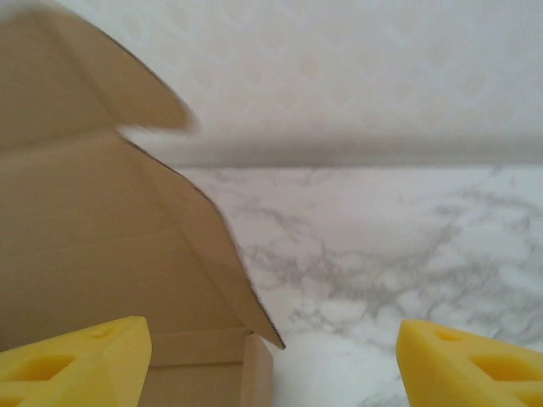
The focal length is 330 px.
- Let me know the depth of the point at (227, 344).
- 25.0 centimetres
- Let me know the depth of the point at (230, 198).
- 42.4 centimetres
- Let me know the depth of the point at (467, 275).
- 28.4 centimetres
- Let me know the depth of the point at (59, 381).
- 5.9 centimetres
